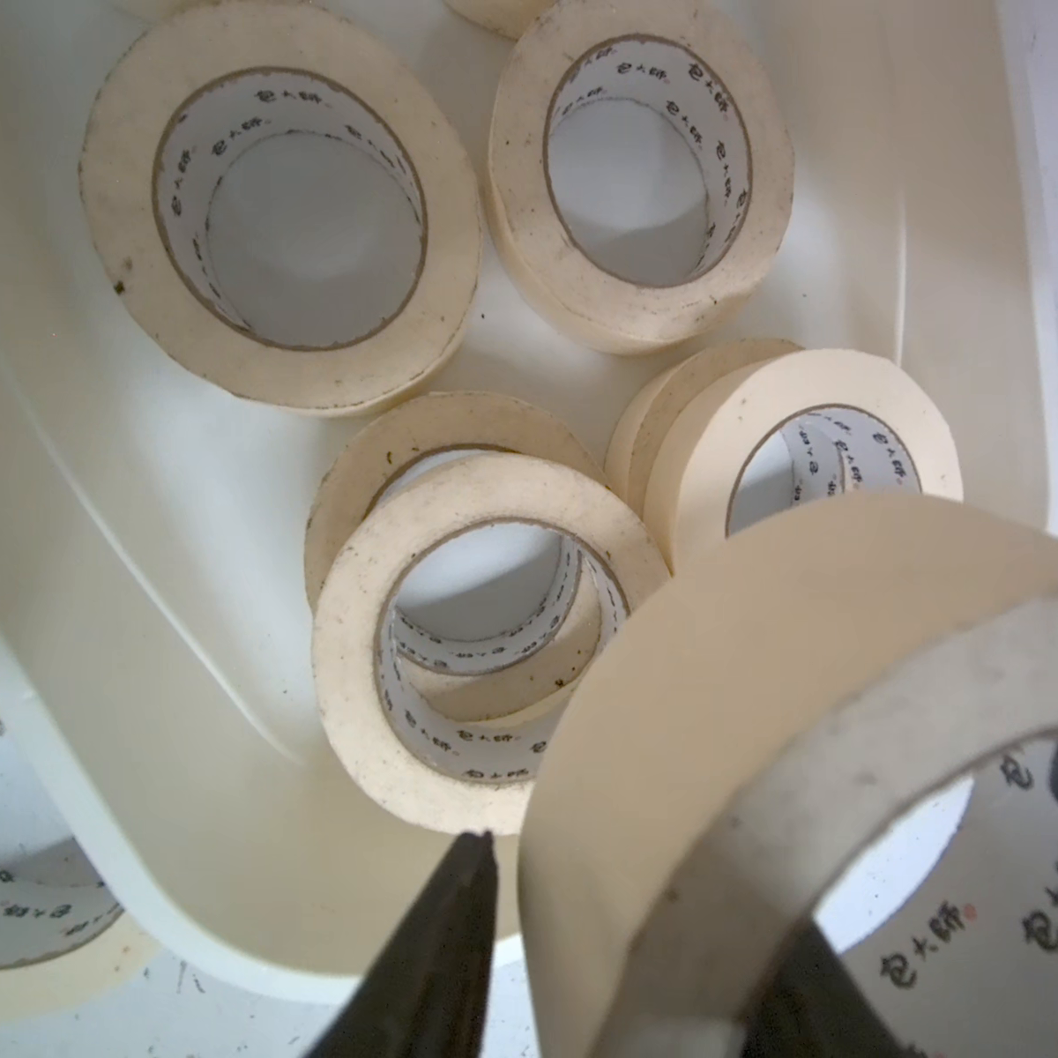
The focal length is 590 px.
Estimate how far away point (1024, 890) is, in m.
0.112
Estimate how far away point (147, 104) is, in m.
0.176
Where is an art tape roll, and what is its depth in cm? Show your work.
Location: (232, 75)
Opposite edges: (135, 319), (430, 97)
Size in the image = √((430 - 135)² + (319 - 97)²) = 369 px
True size ≈ 11.3 cm
Depth = focal length · true size / size in the image = 590 · 11.3 / 369 = 18.1 cm
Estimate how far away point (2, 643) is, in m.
0.138
